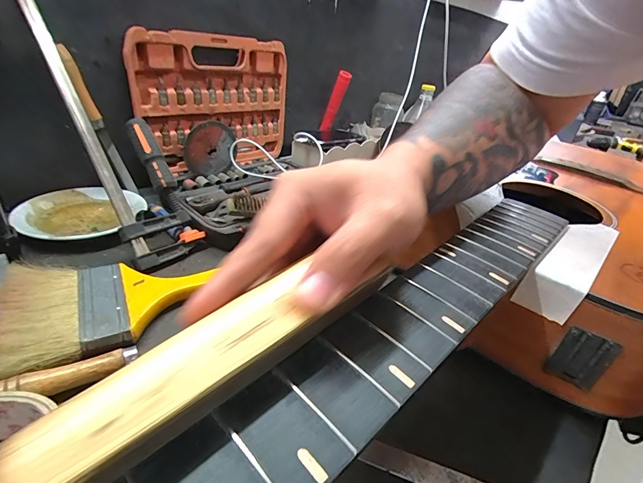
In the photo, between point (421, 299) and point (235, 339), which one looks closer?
point (235, 339)

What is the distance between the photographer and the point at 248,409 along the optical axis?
0.438 ft

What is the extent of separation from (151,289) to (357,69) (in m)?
0.631

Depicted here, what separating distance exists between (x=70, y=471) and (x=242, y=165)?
0.550m

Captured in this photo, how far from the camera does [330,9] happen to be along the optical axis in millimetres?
605

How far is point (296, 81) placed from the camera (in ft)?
2.064

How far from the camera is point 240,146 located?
23.13 inches

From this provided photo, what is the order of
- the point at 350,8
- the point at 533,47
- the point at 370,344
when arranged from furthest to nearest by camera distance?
1. the point at 350,8
2. the point at 533,47
3. the point at 370,344

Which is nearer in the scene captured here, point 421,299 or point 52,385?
point 421,299

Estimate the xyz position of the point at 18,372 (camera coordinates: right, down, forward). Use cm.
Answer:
(-20.7, 9.0, 23.4)

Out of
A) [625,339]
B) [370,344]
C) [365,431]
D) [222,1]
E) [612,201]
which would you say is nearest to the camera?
[365,431]

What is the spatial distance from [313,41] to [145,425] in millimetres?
660

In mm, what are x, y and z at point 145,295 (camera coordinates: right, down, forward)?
(-159, 49, 311)

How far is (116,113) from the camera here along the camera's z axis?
452 mm

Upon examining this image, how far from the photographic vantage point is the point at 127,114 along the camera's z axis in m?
0.471

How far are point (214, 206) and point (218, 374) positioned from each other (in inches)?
15.14

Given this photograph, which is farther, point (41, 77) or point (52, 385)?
point (41, 77)

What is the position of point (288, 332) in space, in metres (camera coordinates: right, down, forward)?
(-0.013, 0.037, 0.141)

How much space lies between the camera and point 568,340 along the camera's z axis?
0.248m

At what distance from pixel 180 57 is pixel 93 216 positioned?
0.787ft

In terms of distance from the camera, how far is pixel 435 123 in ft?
0.875

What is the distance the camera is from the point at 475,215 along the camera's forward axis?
1.036 feet

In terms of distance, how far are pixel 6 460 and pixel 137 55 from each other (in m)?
0.465
